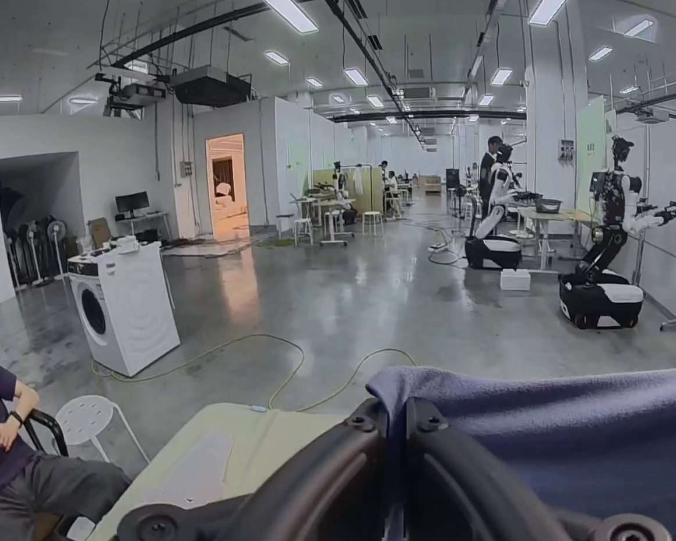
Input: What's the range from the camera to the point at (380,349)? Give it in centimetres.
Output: about 226.5 centimetres
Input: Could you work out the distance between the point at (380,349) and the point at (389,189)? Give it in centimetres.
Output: about 486.6 centimetres
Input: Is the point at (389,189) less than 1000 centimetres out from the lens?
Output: yes
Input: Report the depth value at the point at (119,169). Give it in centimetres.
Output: about 557.6 centimetres
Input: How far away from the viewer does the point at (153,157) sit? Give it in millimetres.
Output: about 6330 millimetres
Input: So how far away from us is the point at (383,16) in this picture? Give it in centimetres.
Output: about 514.8 centimetres
